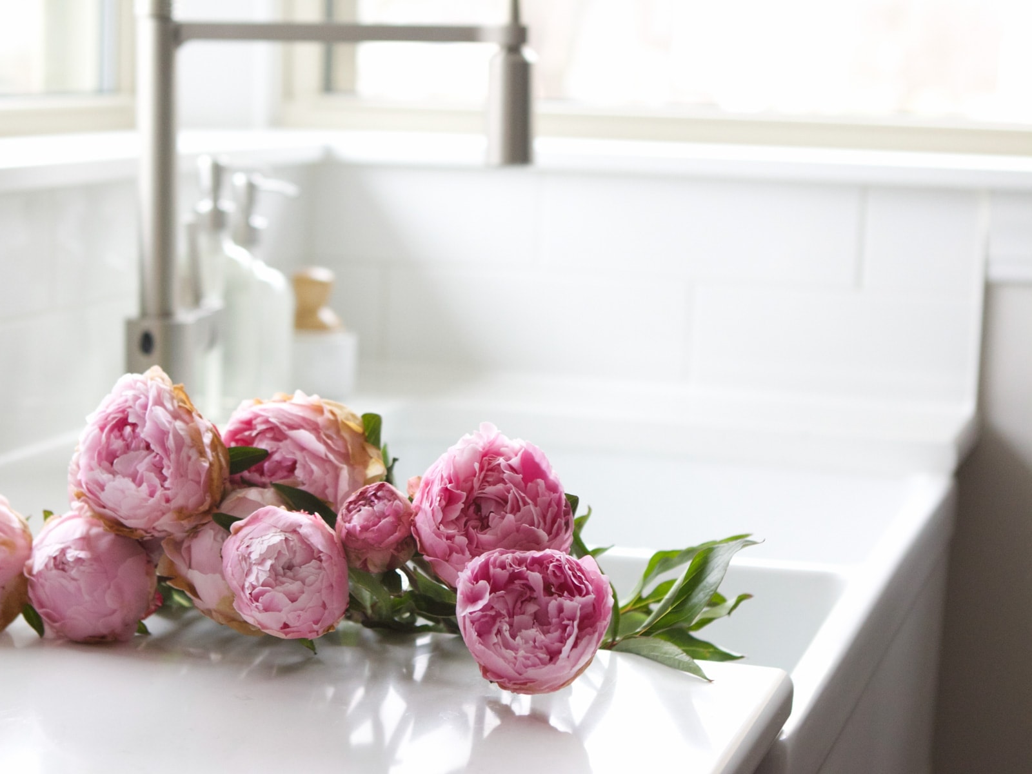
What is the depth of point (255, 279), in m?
2.225
